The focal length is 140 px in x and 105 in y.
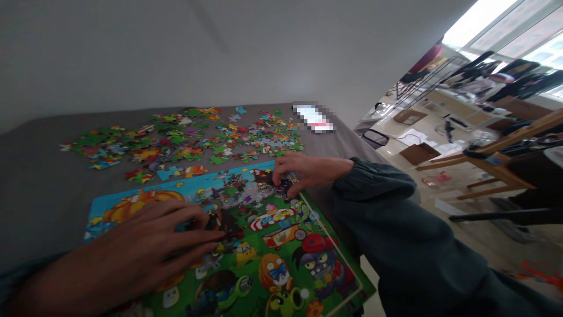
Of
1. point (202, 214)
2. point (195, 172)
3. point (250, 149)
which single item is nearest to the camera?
point (202, 214)

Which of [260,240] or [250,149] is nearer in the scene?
[260,240]

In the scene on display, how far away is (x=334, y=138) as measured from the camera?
16.14 inches

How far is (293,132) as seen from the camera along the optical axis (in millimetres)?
389

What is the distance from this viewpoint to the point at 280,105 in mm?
461

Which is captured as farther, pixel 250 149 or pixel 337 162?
pixel 250 149

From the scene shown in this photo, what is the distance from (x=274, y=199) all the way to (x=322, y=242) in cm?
11.4

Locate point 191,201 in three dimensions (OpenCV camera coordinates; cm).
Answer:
(-14.8, 9.0, 22.2)

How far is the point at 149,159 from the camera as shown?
25.0 cm

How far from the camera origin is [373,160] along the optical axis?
14.99 inches

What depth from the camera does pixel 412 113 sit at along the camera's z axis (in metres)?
2.134

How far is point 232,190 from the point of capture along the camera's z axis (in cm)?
24.8

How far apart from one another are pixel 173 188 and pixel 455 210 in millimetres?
2000

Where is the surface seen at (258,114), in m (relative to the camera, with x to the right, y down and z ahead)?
(-0.077, -0.173, 0.406)

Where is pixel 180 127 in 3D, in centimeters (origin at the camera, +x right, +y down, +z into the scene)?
(-23.5, -9.4, 31.5)

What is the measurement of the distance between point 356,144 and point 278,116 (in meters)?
0.252

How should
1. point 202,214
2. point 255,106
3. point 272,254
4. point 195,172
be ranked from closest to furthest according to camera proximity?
point 202,214 → point 272,254 → point 195,172 → point 255,106

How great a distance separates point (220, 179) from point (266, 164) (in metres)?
0.096

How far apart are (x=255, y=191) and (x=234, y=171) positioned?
0.068 m

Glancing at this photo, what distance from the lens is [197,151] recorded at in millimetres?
283

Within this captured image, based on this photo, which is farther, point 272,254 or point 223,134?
point 223,134

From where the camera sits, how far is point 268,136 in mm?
356

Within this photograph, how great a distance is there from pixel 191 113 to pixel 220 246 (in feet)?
1.216
